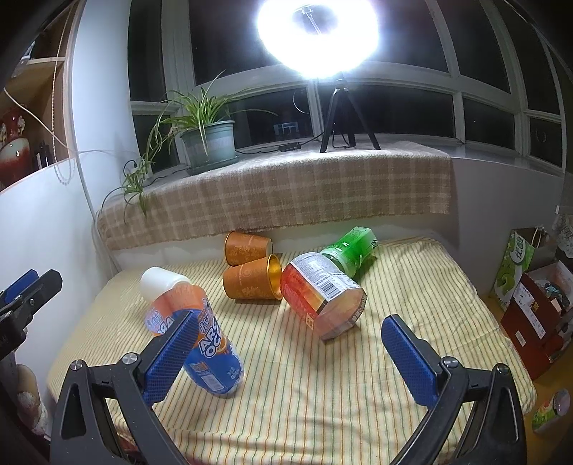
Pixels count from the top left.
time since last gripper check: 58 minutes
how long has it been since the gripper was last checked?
it's been 58 minutes since the last gripper check.
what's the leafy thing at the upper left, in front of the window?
it's a potted plant with long trailing green leaves.
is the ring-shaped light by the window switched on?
yes, it's glowing bright white.
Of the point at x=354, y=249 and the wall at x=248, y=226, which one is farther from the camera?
The wall, by depth.
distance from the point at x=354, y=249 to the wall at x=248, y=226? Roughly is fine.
Looks like 23 centimetres.
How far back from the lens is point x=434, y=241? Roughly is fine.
Estimated at 42 centimetres.
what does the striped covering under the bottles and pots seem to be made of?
some kind of fabric
